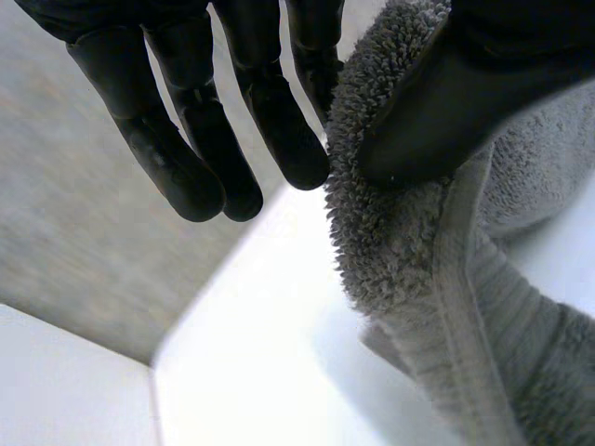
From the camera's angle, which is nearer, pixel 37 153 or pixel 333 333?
pixel 333 333

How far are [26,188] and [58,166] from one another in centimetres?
5.6

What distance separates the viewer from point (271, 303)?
562 mm

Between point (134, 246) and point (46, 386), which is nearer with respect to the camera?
point (46, 386)

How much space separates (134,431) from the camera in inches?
20.68

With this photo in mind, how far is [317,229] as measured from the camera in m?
0.59

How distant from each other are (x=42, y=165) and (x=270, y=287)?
402 mm

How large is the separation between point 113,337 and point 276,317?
351mm

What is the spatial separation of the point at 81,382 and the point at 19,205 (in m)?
0.29

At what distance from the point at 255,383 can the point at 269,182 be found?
386 mm

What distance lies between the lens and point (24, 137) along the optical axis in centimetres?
54.2

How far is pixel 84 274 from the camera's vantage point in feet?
2.06

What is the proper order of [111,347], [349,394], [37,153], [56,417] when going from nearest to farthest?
1. [349,394]
2. [56,417]
3. [37,153]
4. [111,347]

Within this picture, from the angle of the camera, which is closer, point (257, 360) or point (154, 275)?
point (257, 360)

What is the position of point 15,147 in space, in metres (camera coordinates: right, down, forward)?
(-0.423, -0.118, 0.540)

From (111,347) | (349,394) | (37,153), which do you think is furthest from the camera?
(111,347)

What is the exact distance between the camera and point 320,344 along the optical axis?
1.486 feet

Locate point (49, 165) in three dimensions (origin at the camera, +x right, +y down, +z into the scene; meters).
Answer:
(-0.388, -0.094, 0.565)

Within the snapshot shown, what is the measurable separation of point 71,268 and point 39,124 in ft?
0.78

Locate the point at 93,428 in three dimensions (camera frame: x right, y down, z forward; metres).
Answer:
(-0.275, 0.272, 0.484)

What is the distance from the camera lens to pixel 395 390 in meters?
0.36

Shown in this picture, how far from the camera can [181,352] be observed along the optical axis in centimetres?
65.2

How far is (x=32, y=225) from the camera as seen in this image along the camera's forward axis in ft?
1.89
